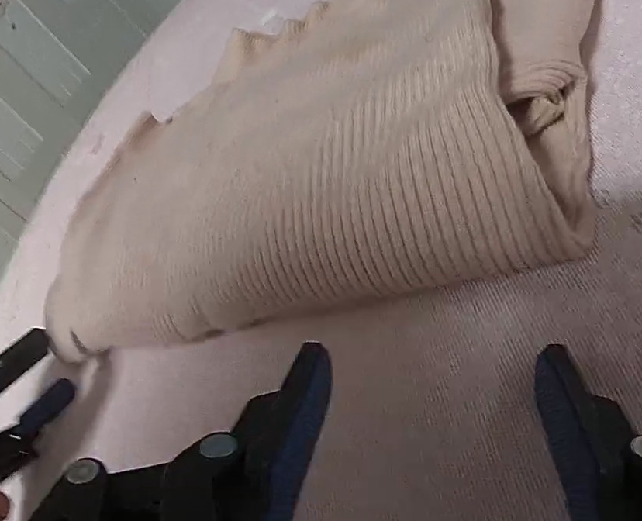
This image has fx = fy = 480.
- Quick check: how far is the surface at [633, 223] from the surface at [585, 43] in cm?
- 9.5 cm
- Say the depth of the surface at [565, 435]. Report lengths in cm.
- 7.9 cm
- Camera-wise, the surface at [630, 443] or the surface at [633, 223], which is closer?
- The surface at [630, 443]
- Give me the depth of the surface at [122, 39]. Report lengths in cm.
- 191.9 cm
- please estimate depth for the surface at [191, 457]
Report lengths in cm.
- 7.8 cm
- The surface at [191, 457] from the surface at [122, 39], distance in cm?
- 229.7 cm
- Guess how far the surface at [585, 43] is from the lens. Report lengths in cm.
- 16.1 cm
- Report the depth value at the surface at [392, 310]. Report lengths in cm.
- 15.2 cm
